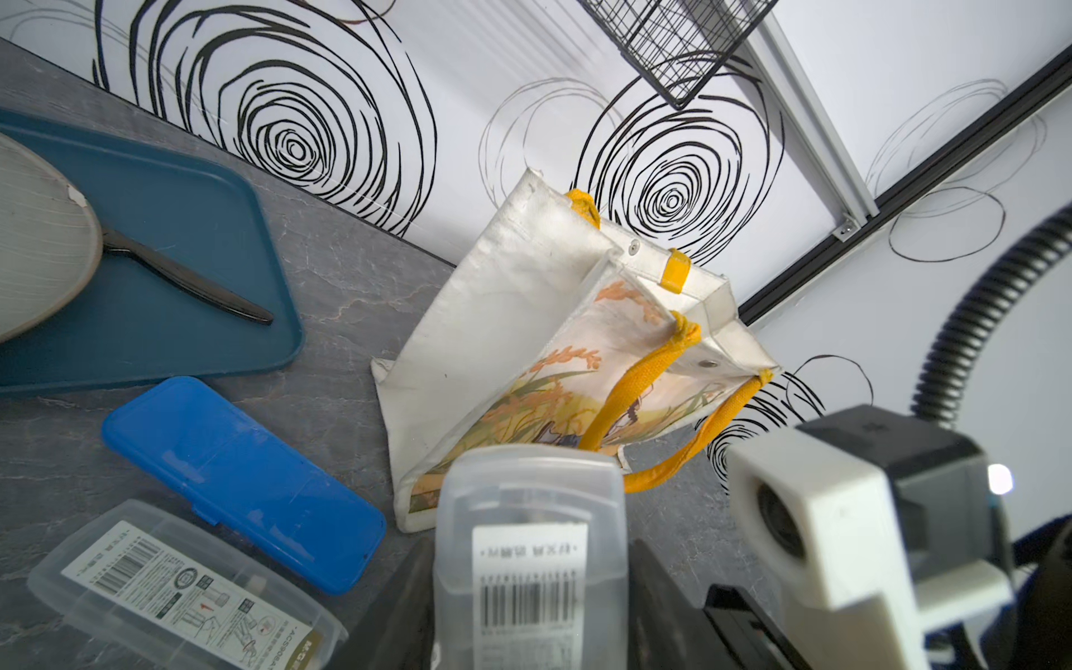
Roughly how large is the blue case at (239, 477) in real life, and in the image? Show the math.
Real size ≈ 15.9 cm
Edge pixels: (133, 400), (364, 568)
Apparent size = √((364 − 133)² + (568 − 400)²) = 286 px
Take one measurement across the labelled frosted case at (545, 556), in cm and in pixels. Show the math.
Real size ≈ 4.2 cm
Edge pixels: (435, 557), (627, 556)
Apparent size = √((627 − 435)² + (557 − 556)²) = 192 px
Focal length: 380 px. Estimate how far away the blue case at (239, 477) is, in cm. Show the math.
Depth = focal length × real size ÷ apparent size = 380 × 15.9 ÷ 286 = 21.1 cm
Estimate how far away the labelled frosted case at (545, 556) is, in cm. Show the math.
Depth = focal length × real size ÷ apparent size = 380 × 4.2 ÷ 192 = 8.3 cm
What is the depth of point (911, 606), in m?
0.081
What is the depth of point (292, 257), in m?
0.359
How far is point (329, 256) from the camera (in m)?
0.390
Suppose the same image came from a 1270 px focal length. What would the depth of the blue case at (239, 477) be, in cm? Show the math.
Depth = focal length × real size ÷ apparent size = 1270 × 15.9 ÷ 286 = 70.6 cm
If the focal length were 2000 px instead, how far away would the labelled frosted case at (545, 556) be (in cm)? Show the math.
Depth = focal length × real size ÷ apparent size = 2000 × 4.2 ÷ 192 = 43.8 cm
